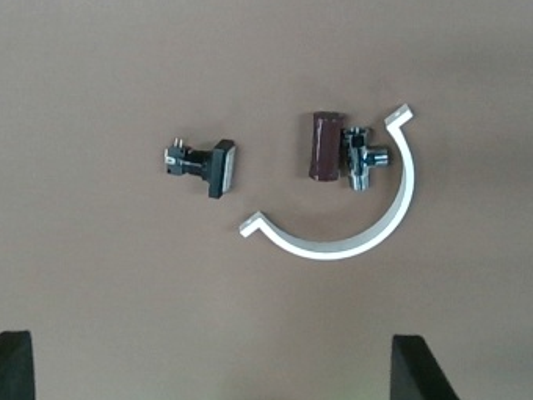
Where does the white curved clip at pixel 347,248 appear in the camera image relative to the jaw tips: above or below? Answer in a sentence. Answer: In the camera image, the white curved clip at pixel 347,248 is above the jaw tips.
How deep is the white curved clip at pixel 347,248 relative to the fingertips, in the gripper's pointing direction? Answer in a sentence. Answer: The forward distance from the fingertips along the gripper's axis to the white curved clip at pixel 347,248 is 424 millimetres.
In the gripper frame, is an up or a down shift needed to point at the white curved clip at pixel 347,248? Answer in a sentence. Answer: In the end effector's frame, the vertical direction toward the white curved clip at pixel 347,248 is down.
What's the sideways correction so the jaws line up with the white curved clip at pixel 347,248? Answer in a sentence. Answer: The left/right displacement of the white curved clip at pixel 347,248 relative to the tool tip is 105 millimetres right.
